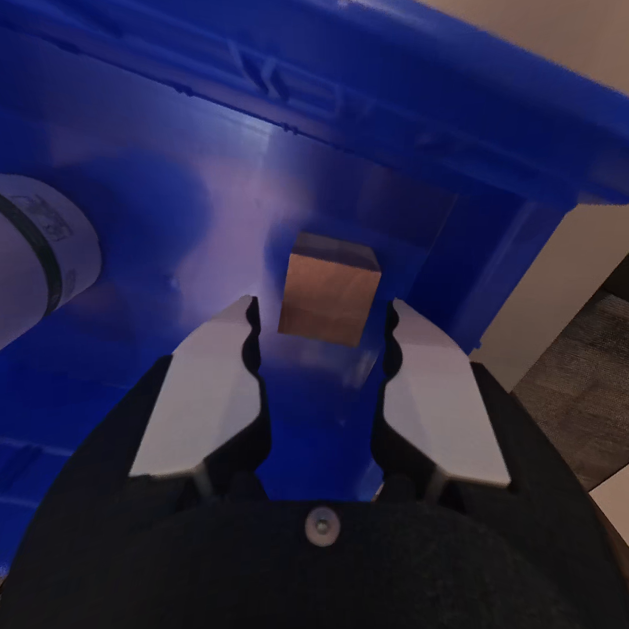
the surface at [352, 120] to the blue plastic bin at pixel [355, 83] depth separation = 26 mm
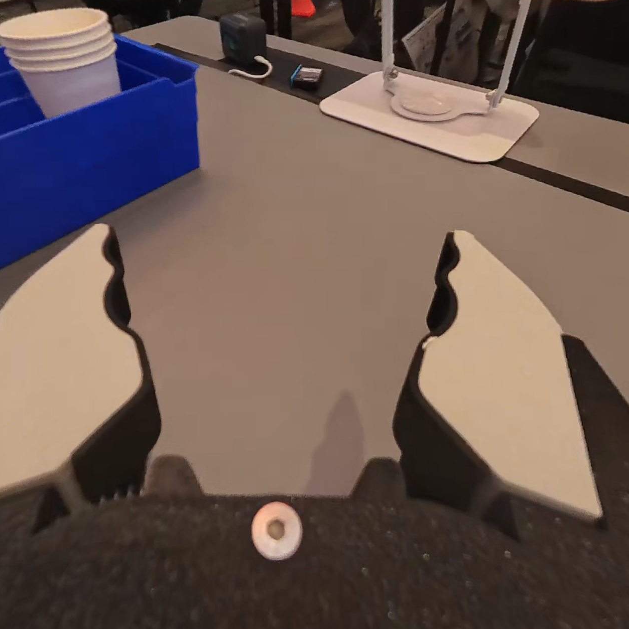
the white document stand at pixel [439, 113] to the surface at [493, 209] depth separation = 93 mm
